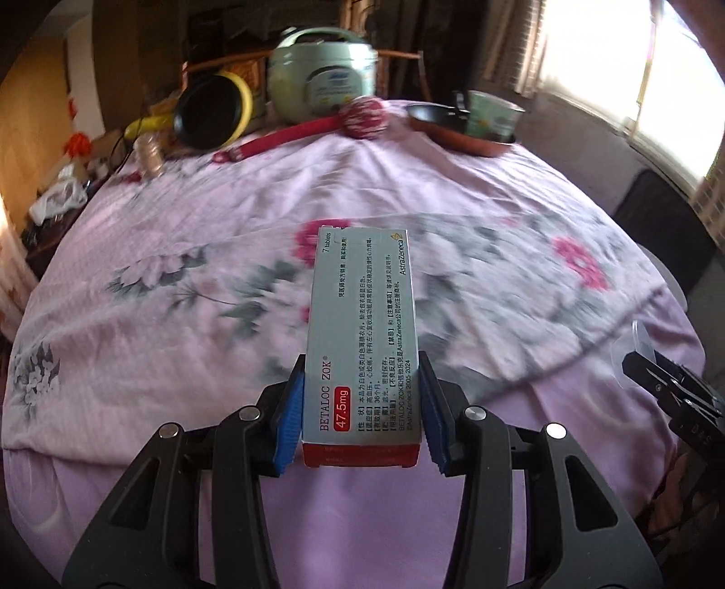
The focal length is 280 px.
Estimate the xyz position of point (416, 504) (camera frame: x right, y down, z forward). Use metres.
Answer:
(0.029, 0.118, 0.118)

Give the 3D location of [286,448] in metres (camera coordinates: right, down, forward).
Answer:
(-0.023, 0.048, 0.072)

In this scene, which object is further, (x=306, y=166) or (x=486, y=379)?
(x=306, y=166)

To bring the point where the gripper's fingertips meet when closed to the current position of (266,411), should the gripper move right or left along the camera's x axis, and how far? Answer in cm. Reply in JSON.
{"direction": "left", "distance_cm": 3.1}

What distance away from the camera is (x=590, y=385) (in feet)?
0.549

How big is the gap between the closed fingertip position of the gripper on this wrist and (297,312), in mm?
81

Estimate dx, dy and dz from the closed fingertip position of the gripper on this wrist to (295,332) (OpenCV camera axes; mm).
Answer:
(-46, -6, 52)

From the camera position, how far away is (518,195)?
1.161ft

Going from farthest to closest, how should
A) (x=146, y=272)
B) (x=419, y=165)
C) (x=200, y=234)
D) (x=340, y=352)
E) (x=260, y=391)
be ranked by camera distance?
1. (x=419, y=165)
2. (x=200, y=234)
3. (x=146, y=272)
4. (x=260, y=391)
5. (x=340, y=352)

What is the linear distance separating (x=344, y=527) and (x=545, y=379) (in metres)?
0.173

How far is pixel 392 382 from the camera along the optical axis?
106 mm

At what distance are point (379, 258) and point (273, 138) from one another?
0.368 metres

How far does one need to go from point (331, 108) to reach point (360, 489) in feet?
1.761

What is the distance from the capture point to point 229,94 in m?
0.355

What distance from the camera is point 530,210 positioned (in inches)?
13.04

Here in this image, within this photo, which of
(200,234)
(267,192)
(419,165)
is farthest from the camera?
(419,165)

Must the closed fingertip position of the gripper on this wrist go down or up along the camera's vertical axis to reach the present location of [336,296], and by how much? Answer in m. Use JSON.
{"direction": "up", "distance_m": 0.032}

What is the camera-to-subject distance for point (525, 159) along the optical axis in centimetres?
48.1

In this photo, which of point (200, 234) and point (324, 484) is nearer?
point (324, 484)

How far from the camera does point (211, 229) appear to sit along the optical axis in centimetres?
25.0

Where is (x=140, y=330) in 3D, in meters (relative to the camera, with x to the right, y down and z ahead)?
(-0.174, 0.031, 0.164)

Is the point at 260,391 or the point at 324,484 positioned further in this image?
the point at 260,391

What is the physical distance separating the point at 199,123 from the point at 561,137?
148.6 centimetres

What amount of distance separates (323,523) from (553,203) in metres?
0.496

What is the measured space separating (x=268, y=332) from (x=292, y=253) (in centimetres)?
7.8

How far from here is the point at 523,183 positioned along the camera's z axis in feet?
1.299

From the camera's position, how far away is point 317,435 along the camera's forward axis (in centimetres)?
9.4
